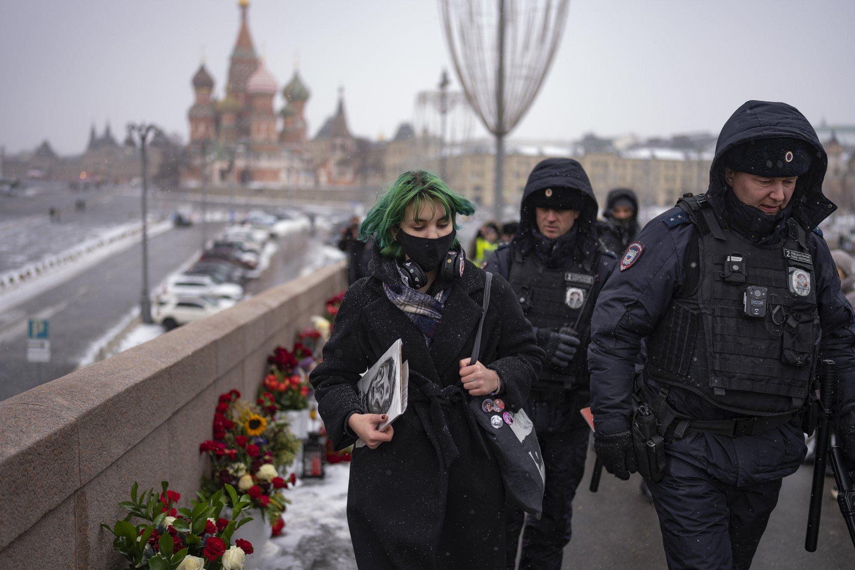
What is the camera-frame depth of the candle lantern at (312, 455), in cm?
591.8
